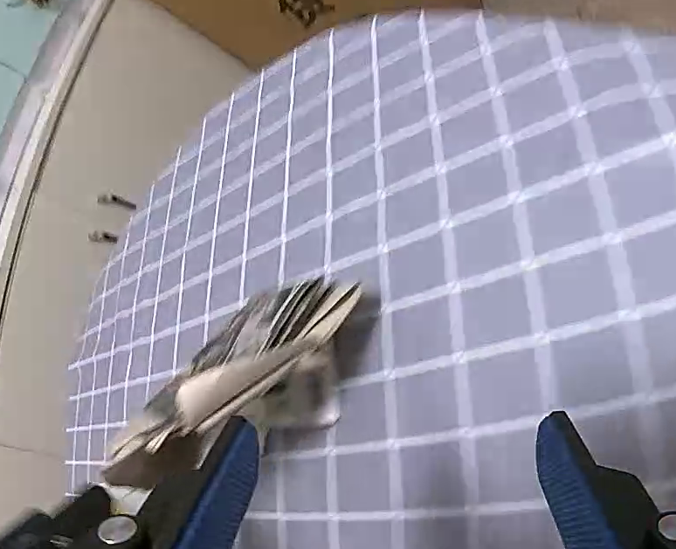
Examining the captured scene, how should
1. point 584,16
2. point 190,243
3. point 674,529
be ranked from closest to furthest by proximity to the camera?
point 674,529, point 190,243, point 584,16

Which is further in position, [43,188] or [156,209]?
[43,188]

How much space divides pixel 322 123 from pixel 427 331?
0.17m

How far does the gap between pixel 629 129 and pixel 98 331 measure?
0.48 meters

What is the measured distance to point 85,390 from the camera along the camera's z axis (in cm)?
48.6

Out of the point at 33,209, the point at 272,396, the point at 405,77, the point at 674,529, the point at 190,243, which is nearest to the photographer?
the point at 674,529

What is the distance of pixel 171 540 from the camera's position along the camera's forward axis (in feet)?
0.24

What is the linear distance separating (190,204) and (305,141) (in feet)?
0.44

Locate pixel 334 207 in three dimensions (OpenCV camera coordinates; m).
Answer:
(-0.002, -0.039, 0.315)

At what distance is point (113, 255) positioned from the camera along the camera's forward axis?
1.720ft

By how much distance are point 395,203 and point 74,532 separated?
220 millimetres

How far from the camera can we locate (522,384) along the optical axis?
0.677 feet

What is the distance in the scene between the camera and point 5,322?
0.67 m

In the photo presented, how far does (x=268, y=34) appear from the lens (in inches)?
42.67

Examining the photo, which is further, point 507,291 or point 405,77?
point 405,77

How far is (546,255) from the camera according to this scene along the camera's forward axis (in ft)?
0.71

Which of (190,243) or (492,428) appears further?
(190,243)

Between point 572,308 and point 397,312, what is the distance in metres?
0.09

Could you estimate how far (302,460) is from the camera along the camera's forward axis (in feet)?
0.89

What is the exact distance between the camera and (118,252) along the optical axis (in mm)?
516

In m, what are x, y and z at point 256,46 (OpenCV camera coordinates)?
(-0.190, -0.504, 1.116)

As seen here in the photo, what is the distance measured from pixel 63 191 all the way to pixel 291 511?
0.71 meters

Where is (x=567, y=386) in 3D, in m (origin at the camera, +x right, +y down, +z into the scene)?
(0.088, 0.043, 0.193)
